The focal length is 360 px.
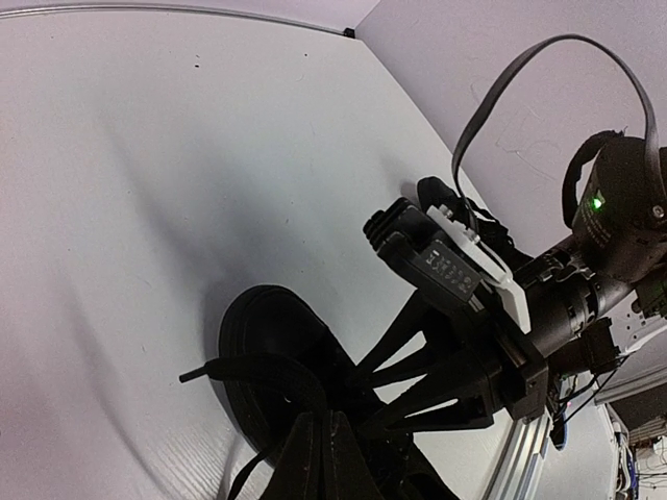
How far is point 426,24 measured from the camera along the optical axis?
63.4 centimetres

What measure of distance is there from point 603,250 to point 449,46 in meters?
0.642

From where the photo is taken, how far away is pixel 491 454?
343mm

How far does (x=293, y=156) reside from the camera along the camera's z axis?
1.200 feet

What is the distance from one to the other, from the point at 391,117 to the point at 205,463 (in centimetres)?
55.4

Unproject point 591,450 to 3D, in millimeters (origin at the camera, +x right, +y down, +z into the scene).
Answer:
(571, 443, 520)

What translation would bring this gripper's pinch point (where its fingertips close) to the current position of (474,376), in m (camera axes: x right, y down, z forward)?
(0.072, 0.012, 0.059)

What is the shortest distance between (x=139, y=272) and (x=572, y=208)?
0.296m

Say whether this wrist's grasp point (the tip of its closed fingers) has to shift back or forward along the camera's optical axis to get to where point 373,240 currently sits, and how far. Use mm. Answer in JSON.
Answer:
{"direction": "forward", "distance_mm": 50}

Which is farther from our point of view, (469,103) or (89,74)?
(469,103)

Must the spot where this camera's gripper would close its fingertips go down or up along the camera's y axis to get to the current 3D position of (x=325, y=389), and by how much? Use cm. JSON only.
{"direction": "down", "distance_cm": 3.9}

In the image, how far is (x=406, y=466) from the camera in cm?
19.6

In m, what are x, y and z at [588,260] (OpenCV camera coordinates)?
(0.145, 0.010, 0.159)

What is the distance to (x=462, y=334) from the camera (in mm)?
173

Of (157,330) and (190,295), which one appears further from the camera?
(190,295)

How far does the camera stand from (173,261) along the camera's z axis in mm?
235

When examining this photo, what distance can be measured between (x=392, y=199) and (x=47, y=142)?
0.381 m

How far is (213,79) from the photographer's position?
0.348 m

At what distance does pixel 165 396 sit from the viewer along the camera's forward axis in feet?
0.622

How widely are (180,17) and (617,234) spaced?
0.494m

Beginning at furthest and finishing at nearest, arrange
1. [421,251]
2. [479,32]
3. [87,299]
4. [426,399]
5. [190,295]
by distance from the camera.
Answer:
[479,32], [190,295], [87,299], [426,399], [421,251]

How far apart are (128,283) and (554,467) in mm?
625

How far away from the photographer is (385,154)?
19.31 inches

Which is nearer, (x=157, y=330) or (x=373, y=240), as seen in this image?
(x=373, y=240)

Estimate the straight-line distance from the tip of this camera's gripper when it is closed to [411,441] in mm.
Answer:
161

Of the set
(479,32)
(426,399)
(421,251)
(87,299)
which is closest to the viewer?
(421,251)

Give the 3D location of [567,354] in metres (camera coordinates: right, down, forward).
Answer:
(0.410, 0.187, 0.483)
